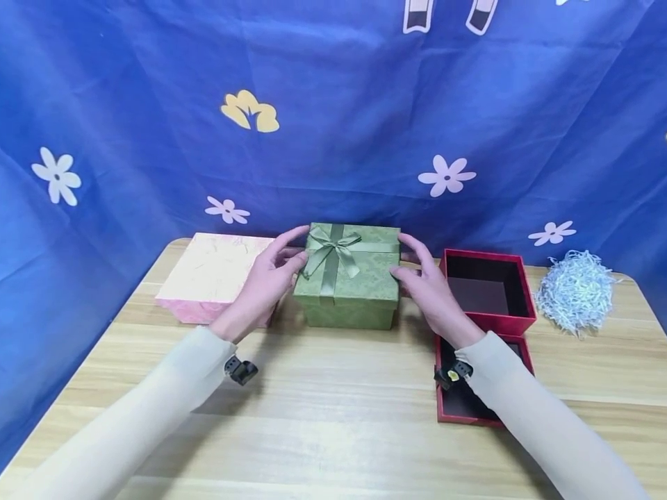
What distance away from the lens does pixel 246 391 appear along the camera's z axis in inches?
20.85

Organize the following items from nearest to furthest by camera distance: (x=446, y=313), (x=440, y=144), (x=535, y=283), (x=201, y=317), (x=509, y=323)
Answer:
(x=446, y=313)
(x=440, y=144)
(x=509, y=323)
(x=201, y=317)
(x=535, y=283)

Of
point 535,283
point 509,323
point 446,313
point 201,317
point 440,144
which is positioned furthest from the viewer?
point 535,283

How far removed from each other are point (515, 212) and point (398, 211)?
214mm

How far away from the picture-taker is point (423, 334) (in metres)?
0.568

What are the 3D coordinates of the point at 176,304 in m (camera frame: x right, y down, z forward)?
(-0.233, 0.091, 0.542)

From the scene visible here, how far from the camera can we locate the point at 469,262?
59.4 cm

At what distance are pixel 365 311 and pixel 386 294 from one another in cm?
7.1

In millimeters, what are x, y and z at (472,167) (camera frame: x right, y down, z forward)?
(207, -138, 463)

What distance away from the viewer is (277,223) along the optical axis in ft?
2.143

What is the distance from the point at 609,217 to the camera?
1.736ft

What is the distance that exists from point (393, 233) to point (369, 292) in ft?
0.418

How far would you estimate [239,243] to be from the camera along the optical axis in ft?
1.948

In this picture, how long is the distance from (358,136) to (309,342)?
1.242 feet

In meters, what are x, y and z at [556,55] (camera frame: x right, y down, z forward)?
(0.247, -0.242, 0.331)

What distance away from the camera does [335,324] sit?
1.890 ft

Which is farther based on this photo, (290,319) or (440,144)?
(290,319)

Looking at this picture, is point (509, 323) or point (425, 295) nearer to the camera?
point (425, 295)

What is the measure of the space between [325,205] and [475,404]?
43.5 cm

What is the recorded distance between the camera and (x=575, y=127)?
1.311 feet

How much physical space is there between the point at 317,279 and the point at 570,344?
1.591 ft

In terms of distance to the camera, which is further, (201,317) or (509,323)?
(201,317)

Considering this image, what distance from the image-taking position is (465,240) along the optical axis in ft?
2.016
